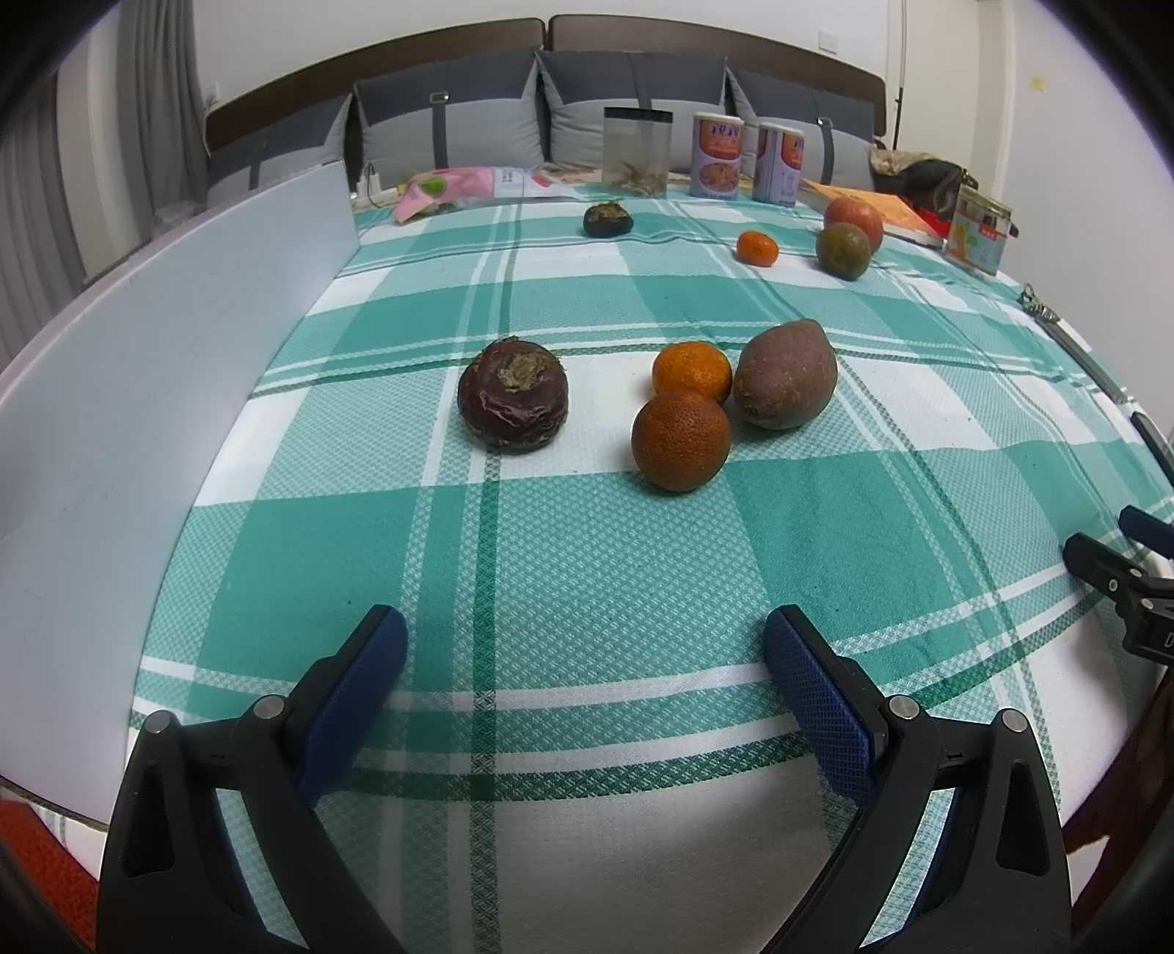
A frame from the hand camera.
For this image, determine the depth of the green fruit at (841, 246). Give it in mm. 275
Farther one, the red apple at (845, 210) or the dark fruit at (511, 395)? red apple
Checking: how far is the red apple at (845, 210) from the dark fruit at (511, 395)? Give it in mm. 422
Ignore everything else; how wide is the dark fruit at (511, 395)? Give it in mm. 39
